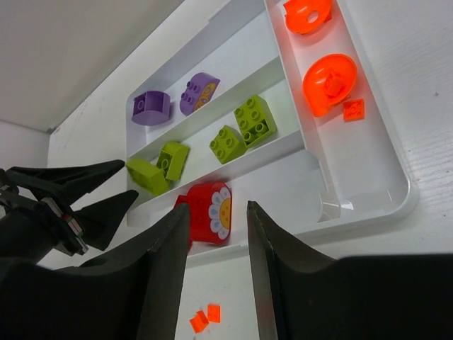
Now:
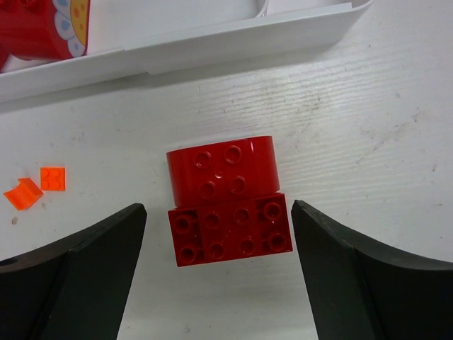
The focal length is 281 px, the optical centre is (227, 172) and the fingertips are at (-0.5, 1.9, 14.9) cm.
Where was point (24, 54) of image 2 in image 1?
[197, 240]
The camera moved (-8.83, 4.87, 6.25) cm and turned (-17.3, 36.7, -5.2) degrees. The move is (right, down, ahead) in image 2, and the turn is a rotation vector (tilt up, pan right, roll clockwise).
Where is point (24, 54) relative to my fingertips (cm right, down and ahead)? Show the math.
In image 1: (197, 240)
Lens distortion: small
Corrected for the turn = (197, 240) rotated by (17.3, -36.7, 5.2) degrees = (-34, 145)
Disparity in y = 145 − 54 = 91 px
Pixels from centre = 145 − 172 = -27 px
Depth = (focal length × move down − pixels from centre × move ahead) / disparity = (281 × 4.87 − (-27) × 6.25) / 91 = (1368.47 − (-168.75)) / 91 = 1537.22 / 91 = 16.9 cm
Right of the camera ≈ -12.4 cm
Down from the camera ≈ -7.2 cm
From the fingertips = (right, down, depth) − fingertips = (-12.4, -7.2, 16.9) − (-0.5, 1.9, 14.9) = (-11.9, -9.1, 2.0) cm
Between the fingers? no
